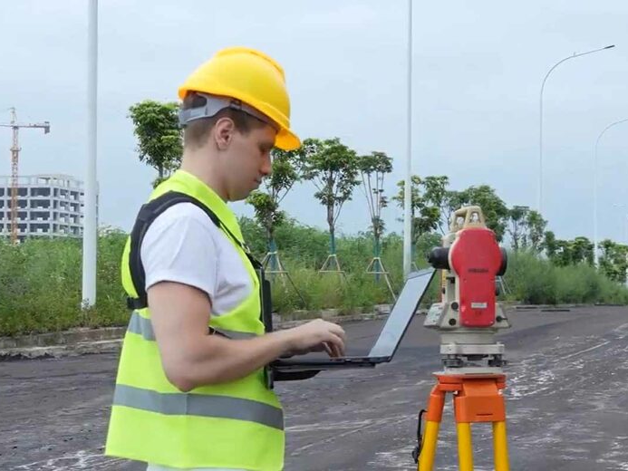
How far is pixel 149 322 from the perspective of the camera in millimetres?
2042

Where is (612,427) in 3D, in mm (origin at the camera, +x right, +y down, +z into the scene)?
(2431, 1570, 8419)

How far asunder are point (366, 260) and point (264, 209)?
8.31 metres

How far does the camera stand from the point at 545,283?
37.7 meters

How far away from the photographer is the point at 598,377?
478 inches

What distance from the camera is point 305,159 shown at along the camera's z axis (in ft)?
76.9

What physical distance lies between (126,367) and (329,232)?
2510cm

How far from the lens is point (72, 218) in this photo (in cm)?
5015

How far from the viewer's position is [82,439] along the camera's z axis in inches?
306

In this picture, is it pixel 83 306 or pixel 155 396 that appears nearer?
pixel 155 396

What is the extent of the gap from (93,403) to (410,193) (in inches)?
696

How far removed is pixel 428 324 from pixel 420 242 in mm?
28996

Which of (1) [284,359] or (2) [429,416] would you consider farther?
(2) [429,416]

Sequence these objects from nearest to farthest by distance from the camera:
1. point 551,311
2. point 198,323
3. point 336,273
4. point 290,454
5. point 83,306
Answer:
point 198,323, point 290,454, point 83,306, point 336,273, point 551,311

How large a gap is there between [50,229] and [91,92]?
1169 centimetres

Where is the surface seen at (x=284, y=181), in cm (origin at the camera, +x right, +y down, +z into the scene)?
(-61, -111, 2117)

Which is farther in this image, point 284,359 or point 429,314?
point 429,314

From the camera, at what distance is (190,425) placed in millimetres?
2008

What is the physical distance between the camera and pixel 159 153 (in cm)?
1818

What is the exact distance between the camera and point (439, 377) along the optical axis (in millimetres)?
3521

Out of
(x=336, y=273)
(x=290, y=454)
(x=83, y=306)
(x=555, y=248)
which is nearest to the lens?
(x=290, y=454)

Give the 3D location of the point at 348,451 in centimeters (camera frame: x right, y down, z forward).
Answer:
(24, 151, 721)

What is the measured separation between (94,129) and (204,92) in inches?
549
